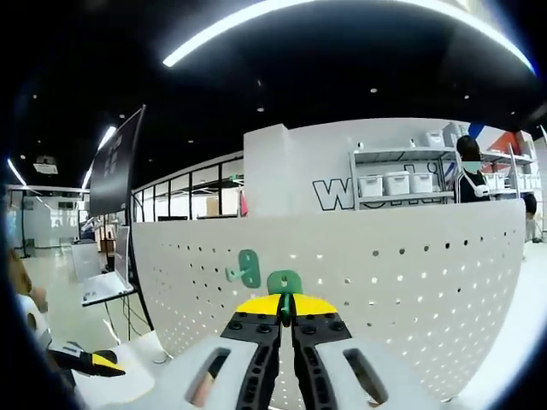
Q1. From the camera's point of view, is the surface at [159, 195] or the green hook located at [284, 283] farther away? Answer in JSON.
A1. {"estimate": "surface at [159, 195]"}

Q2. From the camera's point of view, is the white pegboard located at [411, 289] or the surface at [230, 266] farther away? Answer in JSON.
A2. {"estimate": "surface at [230, 266]"}

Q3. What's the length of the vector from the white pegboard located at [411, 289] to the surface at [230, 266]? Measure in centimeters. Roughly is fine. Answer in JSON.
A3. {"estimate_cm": 20}

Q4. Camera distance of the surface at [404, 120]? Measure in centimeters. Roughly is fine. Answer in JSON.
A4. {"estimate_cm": 209}

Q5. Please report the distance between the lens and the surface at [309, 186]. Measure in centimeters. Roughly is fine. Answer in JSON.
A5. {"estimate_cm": 267}

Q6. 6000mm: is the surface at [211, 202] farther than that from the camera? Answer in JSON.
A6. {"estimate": false}

